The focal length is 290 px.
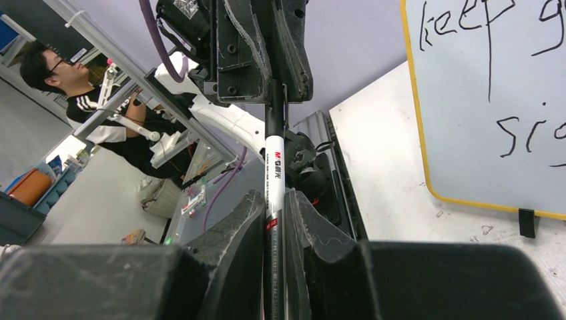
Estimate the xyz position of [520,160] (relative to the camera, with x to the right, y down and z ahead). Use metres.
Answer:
(0.255, 0.001, 0.305)

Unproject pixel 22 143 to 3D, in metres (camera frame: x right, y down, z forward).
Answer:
(-2.323, -0.148, 2.571)

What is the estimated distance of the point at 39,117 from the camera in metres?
2.817

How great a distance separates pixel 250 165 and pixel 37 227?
208.3cm

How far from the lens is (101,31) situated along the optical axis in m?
0.628

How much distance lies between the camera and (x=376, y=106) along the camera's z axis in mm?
654

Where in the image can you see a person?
(47,67)

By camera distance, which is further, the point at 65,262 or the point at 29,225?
the point at 29,225

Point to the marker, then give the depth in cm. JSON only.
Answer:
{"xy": [273, 167], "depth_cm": 15.0}

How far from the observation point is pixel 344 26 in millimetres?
667

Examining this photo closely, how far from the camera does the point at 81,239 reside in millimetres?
2320

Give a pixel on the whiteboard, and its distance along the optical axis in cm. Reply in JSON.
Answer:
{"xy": [467, 153], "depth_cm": 34.3}

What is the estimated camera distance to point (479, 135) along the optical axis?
1.073ft

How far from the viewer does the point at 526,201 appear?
0.313 meters

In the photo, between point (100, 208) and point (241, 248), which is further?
point (100, 208)

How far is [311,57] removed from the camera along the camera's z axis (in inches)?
28.06

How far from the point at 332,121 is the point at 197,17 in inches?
19.93

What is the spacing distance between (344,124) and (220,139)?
0.379 meters

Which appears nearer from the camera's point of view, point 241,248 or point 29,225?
point 241,248

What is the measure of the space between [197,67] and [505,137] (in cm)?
37.7
